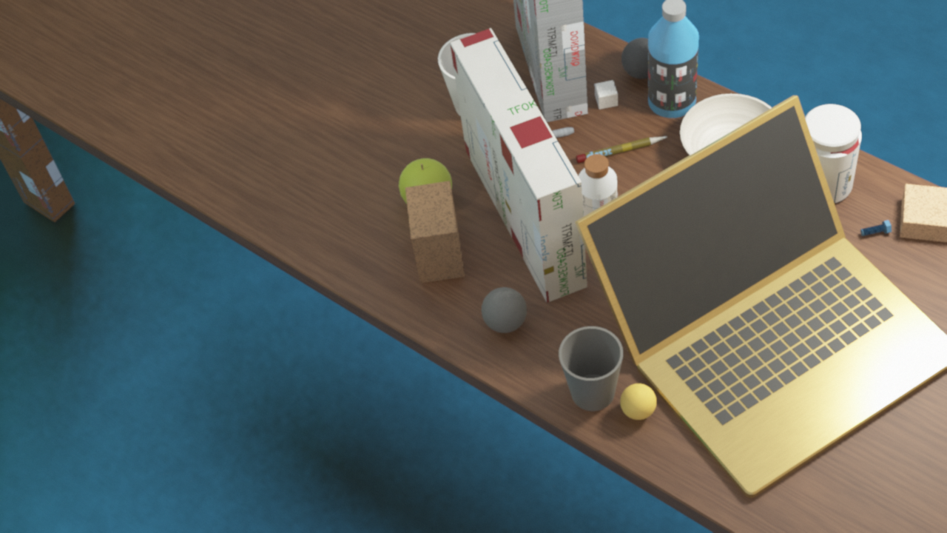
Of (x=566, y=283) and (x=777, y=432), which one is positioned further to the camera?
(x=566, y=283)

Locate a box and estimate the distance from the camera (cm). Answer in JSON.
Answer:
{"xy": [520, 164], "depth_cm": 175.3}

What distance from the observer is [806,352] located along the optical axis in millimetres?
1801

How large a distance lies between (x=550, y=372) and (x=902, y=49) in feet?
5.16

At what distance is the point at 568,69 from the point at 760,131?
0.996ft

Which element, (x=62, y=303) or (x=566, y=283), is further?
(x=62, y=303)

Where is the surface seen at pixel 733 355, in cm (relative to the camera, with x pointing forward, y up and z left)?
(180.7, -10.8, -31.5)

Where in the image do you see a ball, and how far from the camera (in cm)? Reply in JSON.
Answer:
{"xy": [636, 58], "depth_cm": 206.0}

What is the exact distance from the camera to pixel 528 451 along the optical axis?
102.44 inches

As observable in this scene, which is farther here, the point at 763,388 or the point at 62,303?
the point at 62,303

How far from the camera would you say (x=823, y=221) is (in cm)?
187.8

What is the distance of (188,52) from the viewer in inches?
87.27

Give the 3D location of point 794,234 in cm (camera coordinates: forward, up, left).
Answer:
(186.4, 4.0, -40.2)

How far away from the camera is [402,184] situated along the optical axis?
1.97 meters

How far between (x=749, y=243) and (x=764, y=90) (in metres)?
1.27

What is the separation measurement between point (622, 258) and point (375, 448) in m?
0.98

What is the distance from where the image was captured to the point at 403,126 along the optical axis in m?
2.09

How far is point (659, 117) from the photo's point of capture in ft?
6.75

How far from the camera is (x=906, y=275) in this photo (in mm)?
1867
